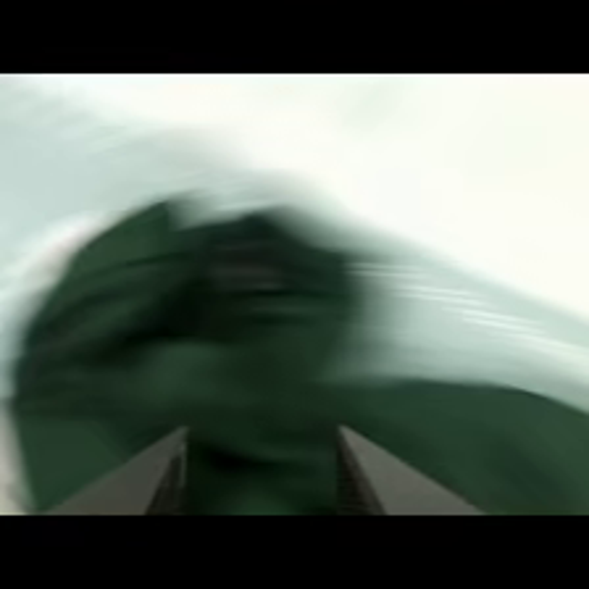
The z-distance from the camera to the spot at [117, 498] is 13.7 cm.
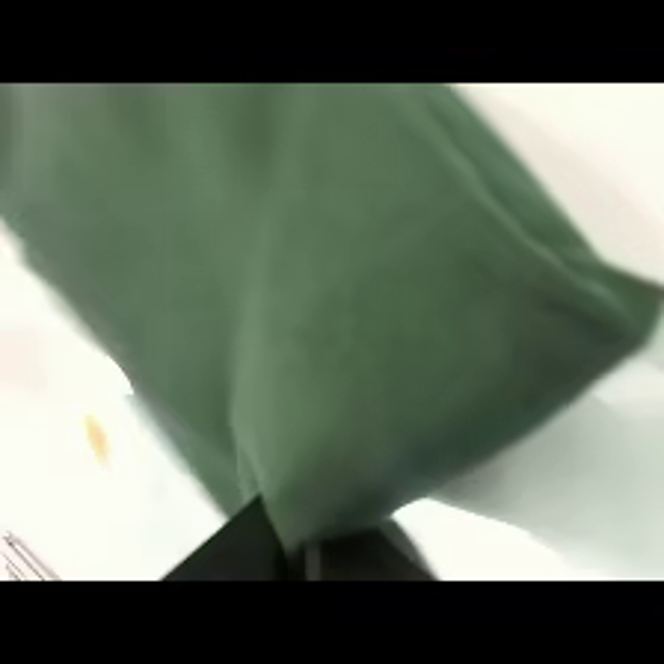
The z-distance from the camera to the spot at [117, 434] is 44.4 cm.
